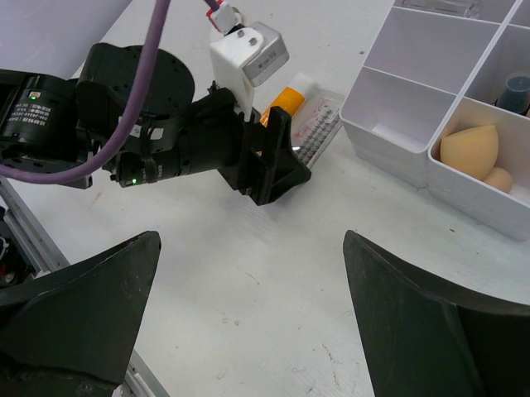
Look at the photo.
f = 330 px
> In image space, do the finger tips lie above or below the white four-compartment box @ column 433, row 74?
below
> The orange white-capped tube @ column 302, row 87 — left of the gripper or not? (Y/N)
N
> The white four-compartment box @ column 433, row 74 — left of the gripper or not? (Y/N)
N
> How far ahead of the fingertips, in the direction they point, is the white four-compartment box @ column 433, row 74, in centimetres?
21.3 centimetres
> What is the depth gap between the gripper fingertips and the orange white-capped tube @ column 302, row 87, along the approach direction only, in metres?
0.331 metres
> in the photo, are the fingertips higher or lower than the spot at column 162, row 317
higher
